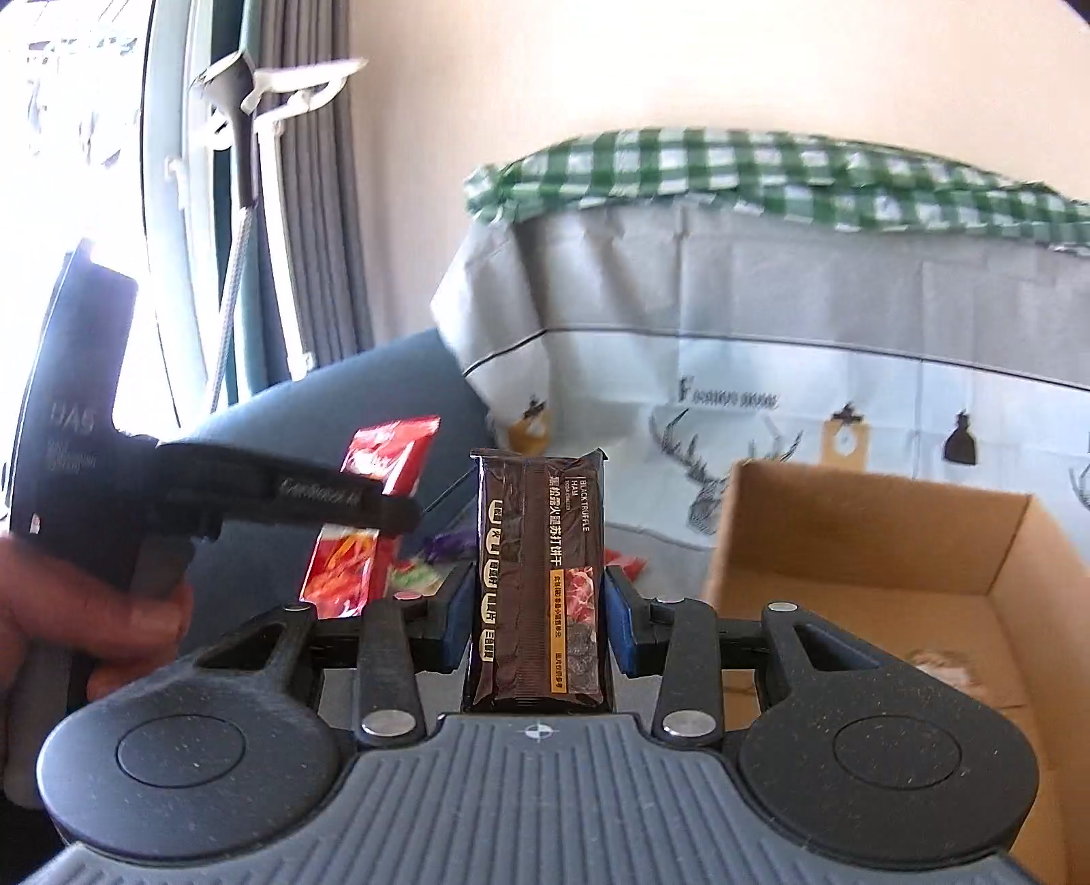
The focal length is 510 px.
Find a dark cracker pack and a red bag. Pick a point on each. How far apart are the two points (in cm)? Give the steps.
Dark cracker pack: at (539, 653), depth ≈ 10.6 cm
Red bag: at (349, 564), depth ≈ 24.6 cm
Offset in the image plane ≈ 9.8 cm
Depth offset = 24.6 − 10.6 = 14.0 cm
Straight-line distance = √(offset in the image plane² + depth offset²) = √(9.8² + 14.0²) = 17.1 cm
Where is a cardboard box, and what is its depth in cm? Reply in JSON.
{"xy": [872, 572], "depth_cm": 35.4}
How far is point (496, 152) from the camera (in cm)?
79.3
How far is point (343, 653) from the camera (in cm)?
8.2
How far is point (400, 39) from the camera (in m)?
0.75
